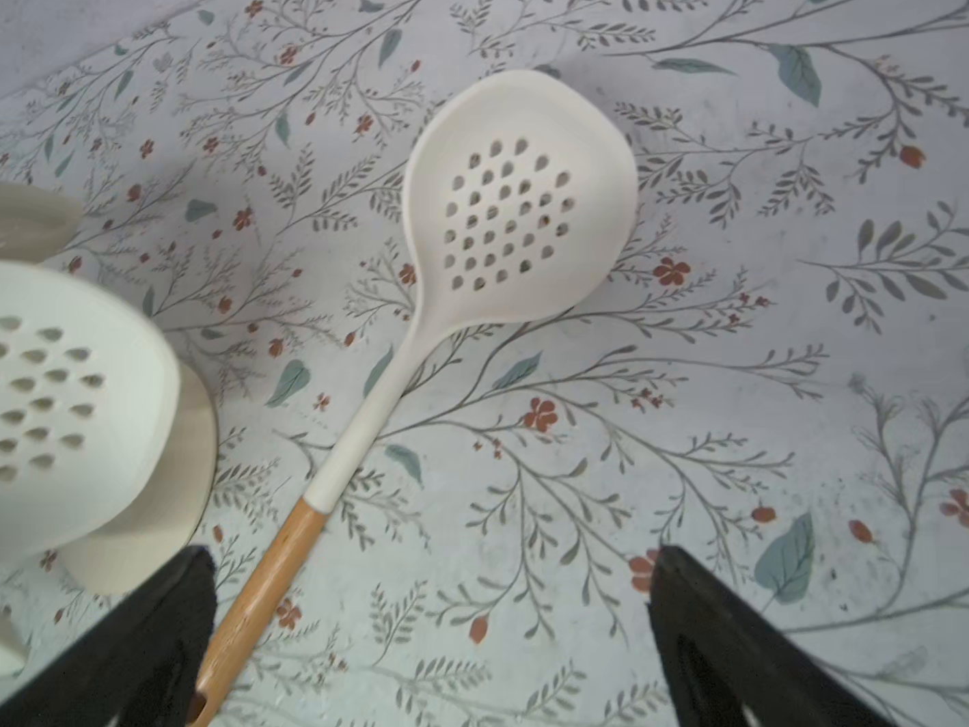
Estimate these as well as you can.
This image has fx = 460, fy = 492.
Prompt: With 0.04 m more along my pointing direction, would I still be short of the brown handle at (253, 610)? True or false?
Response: true

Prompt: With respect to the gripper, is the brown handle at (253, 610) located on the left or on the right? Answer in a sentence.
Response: In the photo, the brown handle at (253, 610) is found to the left of the gripper.

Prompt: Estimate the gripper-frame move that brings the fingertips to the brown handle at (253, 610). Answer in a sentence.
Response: It's 0.094 m to the left, 0.146 m down and 0.084 m forward.

